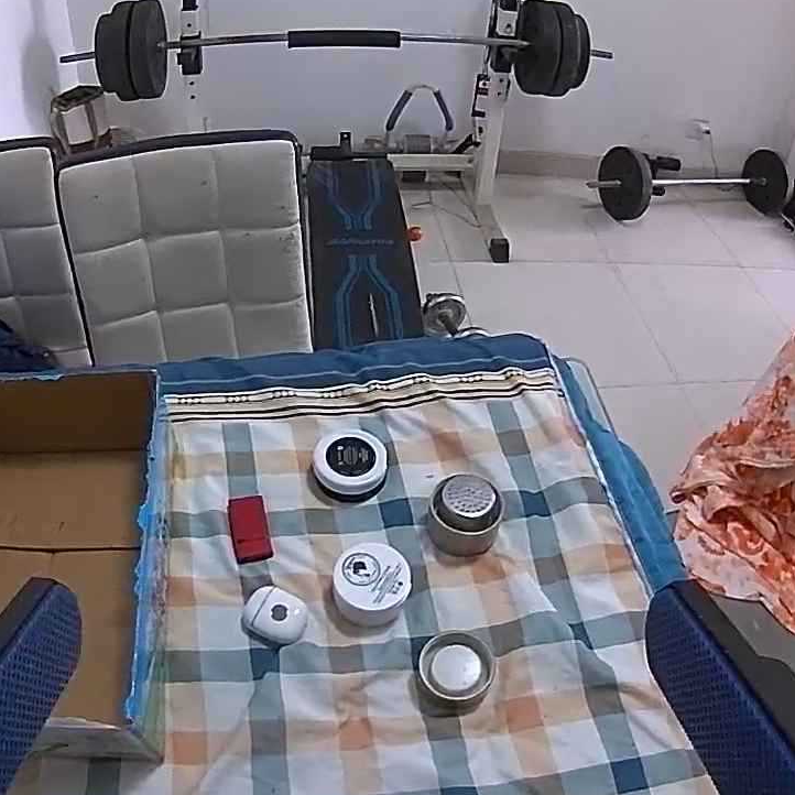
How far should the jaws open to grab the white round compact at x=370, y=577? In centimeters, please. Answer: Roughly 6.9 cm
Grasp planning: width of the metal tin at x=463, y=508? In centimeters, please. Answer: Roughly 6.6 cm
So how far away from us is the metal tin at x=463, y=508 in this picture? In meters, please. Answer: Roughly 0.602 m
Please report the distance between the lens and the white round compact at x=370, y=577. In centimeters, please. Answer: Roughly 56.8 cm
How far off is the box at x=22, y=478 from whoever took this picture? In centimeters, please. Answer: Roughly 65.1 cm
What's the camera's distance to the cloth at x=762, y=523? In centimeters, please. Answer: Roughly 95.5 cm
